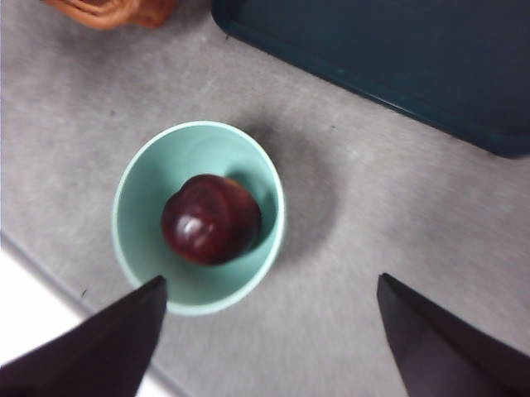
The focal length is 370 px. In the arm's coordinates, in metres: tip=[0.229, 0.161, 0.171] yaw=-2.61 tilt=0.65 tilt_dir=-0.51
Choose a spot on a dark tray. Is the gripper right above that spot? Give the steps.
Dark tray: pixel (445, 62)
Going straight down, the gripper lands at: (346, 277)
Error right in the picture ≈ 0.070 m
Error up in the picture ≈ 0.140 m
Picture right, in the arm's axes = (cos(yaw), sin(yaw)) = (cos(-2.61), sin(-2.61)) = (-0.862, -0.507)
Picture up, in the arm's axes = (-sin(yaw), cos(yaw)) = (0.507, -0.862)
Move = error right × picture right + error up × picture up = 0.070 × (-0.862, -0.507) + 0.140 × (0.507, -0.862) = (0.011, -0.156) m
Goal = tip + move = (0.229, 0.161) + (0.011, -0.156) = (0.240, 0.005) m
Distance to move = √(0.011² + (-0.156)²) = 0.156 m
Lined up (within 0.02 m)? 0.156 ≥ 0.02, so no
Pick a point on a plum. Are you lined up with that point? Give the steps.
Plum: pixel (210, 223)
Going straight down, the gripper lands at: (346, 277)
Error right in the picture ≈ -0.071 m
Error up in the picture ≈ 0.031 m
Picture right, in the arm's axes = (cos(yaw), sin(yaw)) = (cos(-2.61), sin(-2.61)) = (-0.862, -0.507)
Picture up, in the arm's axes = (-sin(yaw), cos(yaw)) = (0.507, -0.862)
Move = error right × picture right + error up × picture up = -0.071 × (-0.862, -0.507) + 0.031 × (0.507, -0.862) = (0.077, 0.009) m
Goal = tip + move = (0.229, 0.161) + (0.077, 0.009) = (0.306, 0.170) m
Distance to move = √(0.077² + 0.009²) = 0.078 m
Lined up (within 0.02 m)? 0.078 ≥ 0.02, so no
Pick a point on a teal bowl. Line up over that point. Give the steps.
Teal bowl: pixel (194, 148)
Going straight down, the gripper lands at: (346, 277)
Error right in the picture ≈ -0.100 m
Error up in the picture ≈ 0.089 m
Picture right, in the arm's axes = (cos(yaw), sin(yaw)) = (cos(-2.61), sin(-2.61)) = (-0.862, -0.507)
Picture up, in the arm's axes = (-sin(yaw), cos(yaw)) = (0.507, -0.862)
Move = error right × picture right + error up × picture up = -0.100 × (-0.862, -0.507) + 0.089 × (0.507, -0.862) = (0.131, -0.026) m
Goal = tip + move = (0.229, 0.161) + (0.131, -0.026) = (0.360, 0.135) m
Distance to move = √(0.131² + (-0.026)²) = 0.134 m
Already lined up (within 0.02 m)? 0.134 ≥ 0.02, so no
